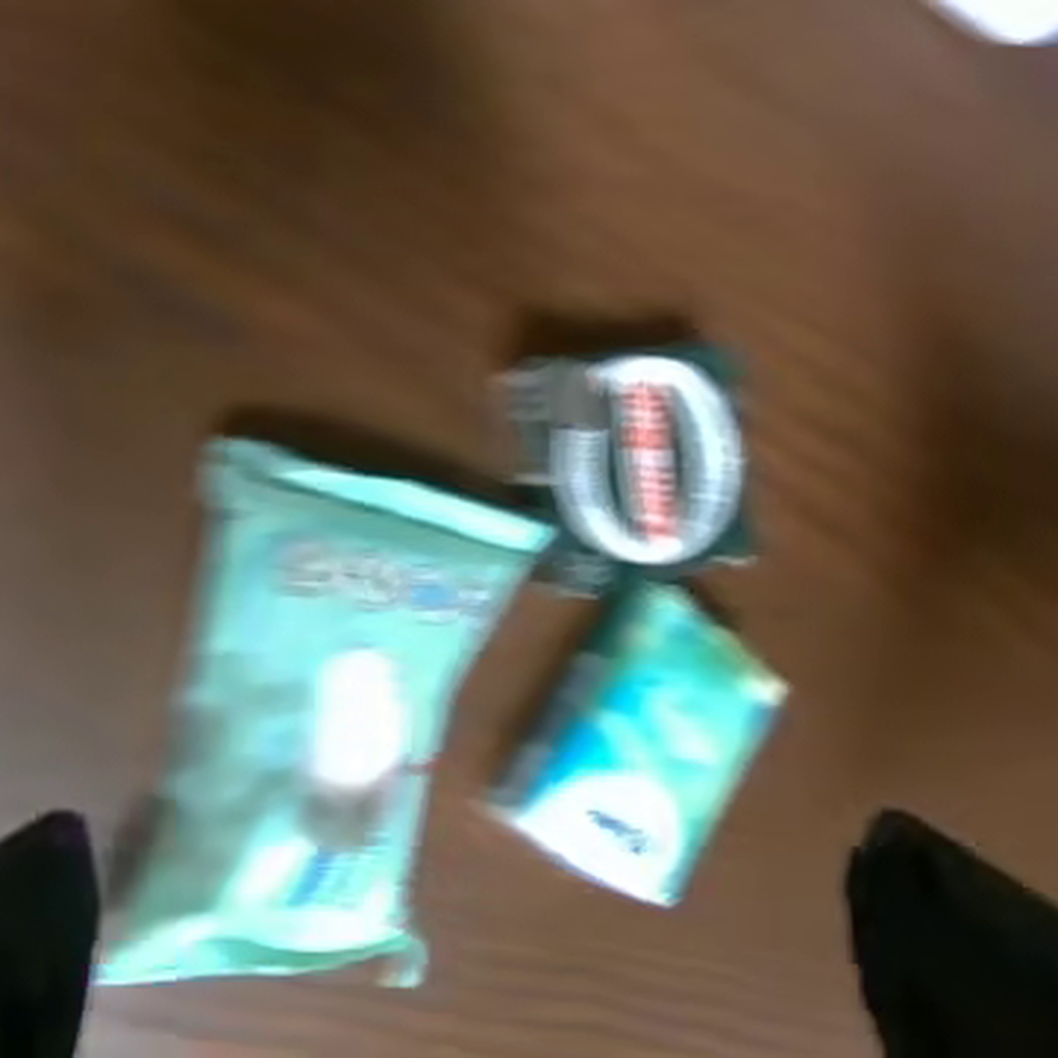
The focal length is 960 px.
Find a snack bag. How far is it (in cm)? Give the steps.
Position in the image: (630, 765)
Edge pixels: (572, 868), (718, 631)
Size in the image = √((718 - 572)² + (868 - 631)²) = 278 px
Actual size ≈ 7.5 cm
Distance from the camera = focal length × actual size / size in the image = 960 × 7.5 / 278 = 25.9 cm
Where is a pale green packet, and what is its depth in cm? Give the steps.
Position in the image: (362, 568)
Edge pixels: (277, 974), (381, 480)
Size in the image = √((381 - 277)² + (974 - 480)²) = 505 px
Actual size ≈ 11.7 cm
Distance from the camera = focal length × actual size / size in the image = 960 × 11.7 / 505 = 22.2 cm
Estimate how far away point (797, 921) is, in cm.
31.9
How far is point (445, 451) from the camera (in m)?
0.26
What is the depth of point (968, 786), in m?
0.35
